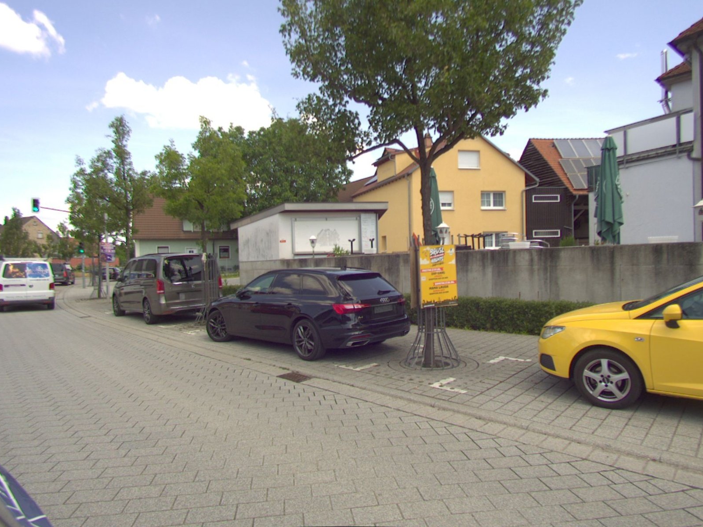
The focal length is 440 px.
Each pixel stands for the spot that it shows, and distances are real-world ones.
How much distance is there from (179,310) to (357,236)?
680cm

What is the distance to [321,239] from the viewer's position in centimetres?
1578

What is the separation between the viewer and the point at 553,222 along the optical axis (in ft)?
103

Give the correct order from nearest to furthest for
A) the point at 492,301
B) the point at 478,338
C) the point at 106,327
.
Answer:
the point at 478,338
the point at 492,301
the point at 106,327

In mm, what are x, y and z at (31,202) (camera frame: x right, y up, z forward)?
(-22398, 4174, 30562)

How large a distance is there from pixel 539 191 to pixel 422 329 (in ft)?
92.8

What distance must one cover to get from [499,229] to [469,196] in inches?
123

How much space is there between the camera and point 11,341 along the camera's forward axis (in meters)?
10.1

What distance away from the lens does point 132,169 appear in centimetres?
1571

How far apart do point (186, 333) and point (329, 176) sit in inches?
1356

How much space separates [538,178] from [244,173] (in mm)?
28316

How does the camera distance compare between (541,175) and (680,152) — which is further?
(541,175)

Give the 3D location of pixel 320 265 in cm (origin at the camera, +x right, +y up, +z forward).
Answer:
(-100, -8, 1389)

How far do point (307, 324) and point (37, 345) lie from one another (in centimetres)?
656

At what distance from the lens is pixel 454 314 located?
31.4 feet

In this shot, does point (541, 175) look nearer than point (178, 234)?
Yes

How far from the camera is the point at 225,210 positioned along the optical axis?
10.9 m

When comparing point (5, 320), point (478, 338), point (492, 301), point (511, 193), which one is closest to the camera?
point (478, 338)

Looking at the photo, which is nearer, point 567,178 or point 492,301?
point 492,301

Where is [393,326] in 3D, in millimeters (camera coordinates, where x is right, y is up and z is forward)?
(661, -945, 6831)

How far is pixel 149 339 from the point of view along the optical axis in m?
10.0

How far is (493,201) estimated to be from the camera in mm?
30817

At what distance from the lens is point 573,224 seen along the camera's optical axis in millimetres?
31293
